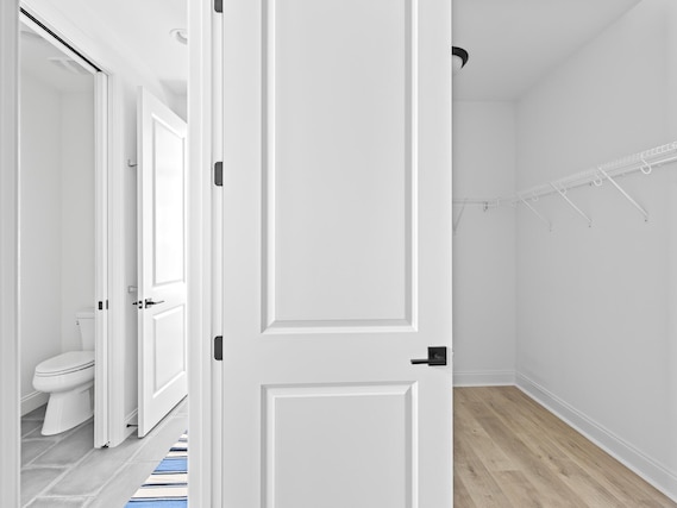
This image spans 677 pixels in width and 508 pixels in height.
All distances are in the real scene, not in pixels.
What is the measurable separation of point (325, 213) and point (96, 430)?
2.35 metres

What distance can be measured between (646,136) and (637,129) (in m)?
0.10

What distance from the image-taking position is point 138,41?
10.2 ft

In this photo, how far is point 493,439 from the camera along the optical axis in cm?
301

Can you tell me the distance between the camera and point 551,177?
357 cm

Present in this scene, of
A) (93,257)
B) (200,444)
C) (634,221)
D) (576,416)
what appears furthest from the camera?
(93,257)

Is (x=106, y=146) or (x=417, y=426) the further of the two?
(x=106, y=146)

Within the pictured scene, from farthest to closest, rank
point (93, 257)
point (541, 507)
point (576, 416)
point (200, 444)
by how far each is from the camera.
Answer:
point (93, 257), point (576, 416), point (541, 507), point (200, 444)

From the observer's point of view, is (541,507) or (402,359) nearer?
(402,359)

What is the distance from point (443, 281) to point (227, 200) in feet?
2.48

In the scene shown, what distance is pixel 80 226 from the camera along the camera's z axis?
386 centimetres

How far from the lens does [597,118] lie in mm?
2949

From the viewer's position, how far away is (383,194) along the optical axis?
1517 mm

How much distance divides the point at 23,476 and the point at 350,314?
7.38 feet

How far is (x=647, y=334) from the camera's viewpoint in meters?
2.47

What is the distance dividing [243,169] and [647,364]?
2.40 meters

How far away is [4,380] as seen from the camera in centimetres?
31

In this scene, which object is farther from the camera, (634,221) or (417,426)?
(634,221)

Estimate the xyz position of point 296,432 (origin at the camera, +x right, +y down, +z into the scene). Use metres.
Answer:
(-0.13, 0.58, 1.50)

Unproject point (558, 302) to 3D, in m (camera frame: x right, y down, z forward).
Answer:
(1.70, 0.38, 3.49)

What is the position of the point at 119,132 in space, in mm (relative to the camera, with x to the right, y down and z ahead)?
(-1396, -775, 2960)

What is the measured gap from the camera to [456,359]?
13.8 feet

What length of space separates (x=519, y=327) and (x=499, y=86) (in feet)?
7.06
